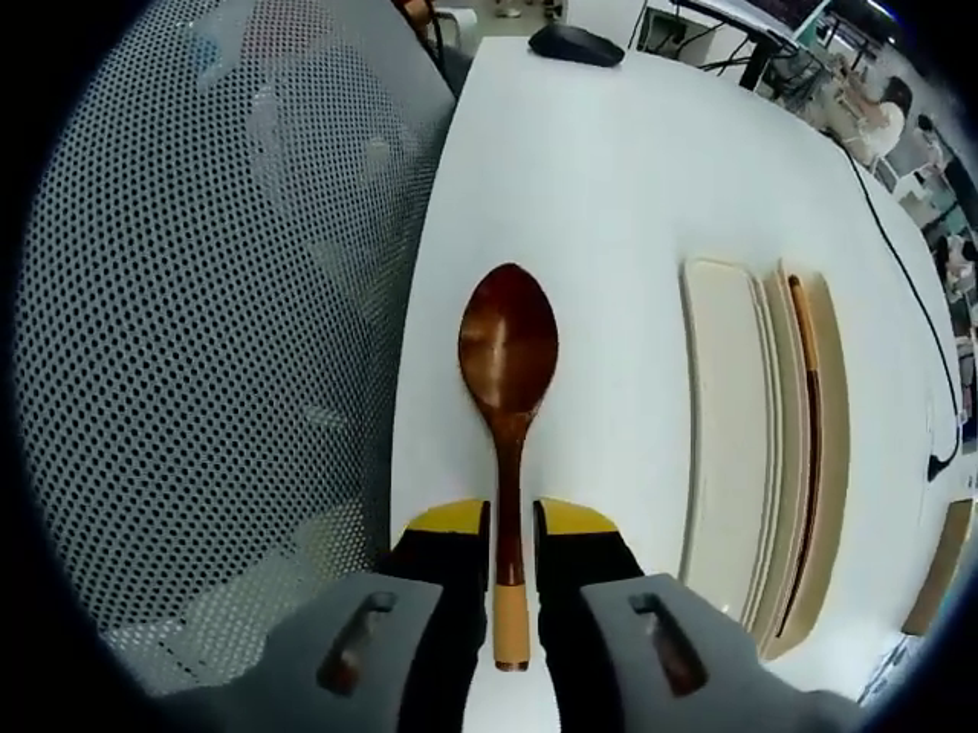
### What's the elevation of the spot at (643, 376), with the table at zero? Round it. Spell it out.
zero centimetres

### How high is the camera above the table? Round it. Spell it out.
thirteen centimetres

